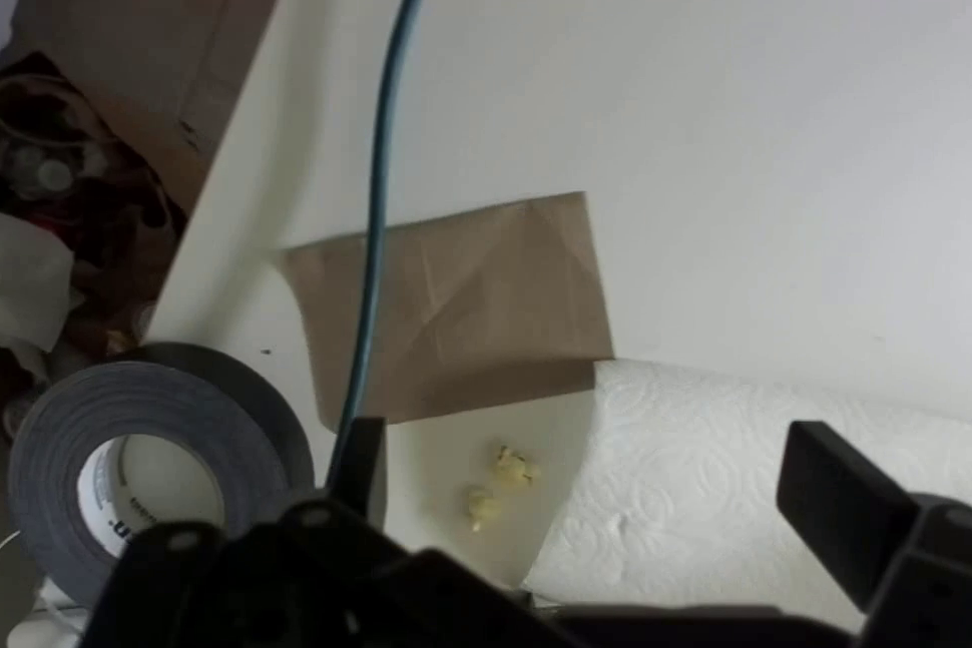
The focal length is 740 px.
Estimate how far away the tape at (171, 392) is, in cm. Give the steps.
True size ≈ 15.6 cm
Edge pixels: (16, 521), (280, 395)
Size in pixels = √((280 − 16)² + (521 − 395)²) = 293 px
Distance = focal length × true size / size in pixels = 740 × 15.6 / 293 = 39.4 cm
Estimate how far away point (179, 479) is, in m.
0.435
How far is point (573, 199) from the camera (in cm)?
38.0
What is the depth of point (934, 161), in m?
0.361
